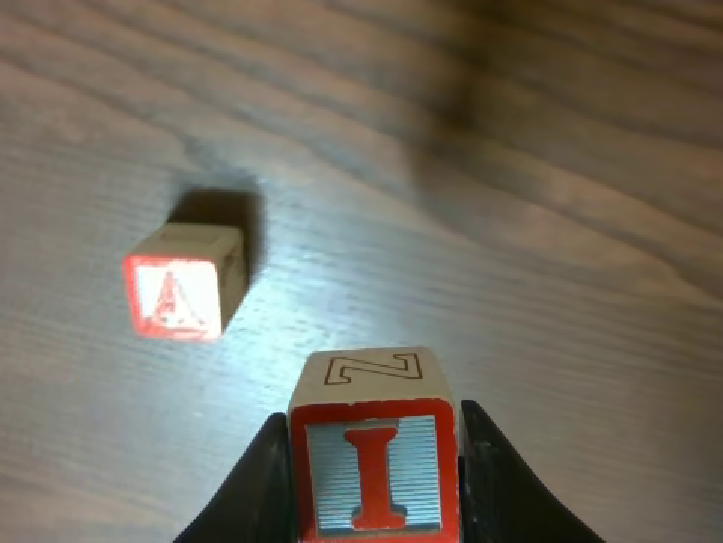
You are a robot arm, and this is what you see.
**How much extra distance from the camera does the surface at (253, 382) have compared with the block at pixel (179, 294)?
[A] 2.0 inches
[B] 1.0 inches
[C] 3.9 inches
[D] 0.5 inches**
[A] 2.0 inches

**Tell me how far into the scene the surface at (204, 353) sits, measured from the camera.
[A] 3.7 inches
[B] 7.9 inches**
[B] 7.9 inches

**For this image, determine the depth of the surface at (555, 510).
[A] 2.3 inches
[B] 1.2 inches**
[A] 2.3 inches

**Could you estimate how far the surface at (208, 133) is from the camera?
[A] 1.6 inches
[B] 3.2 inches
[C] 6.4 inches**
[C] 6.4 inches

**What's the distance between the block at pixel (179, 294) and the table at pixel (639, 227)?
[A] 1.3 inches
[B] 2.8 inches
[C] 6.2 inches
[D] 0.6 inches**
[C] 6.2 inches

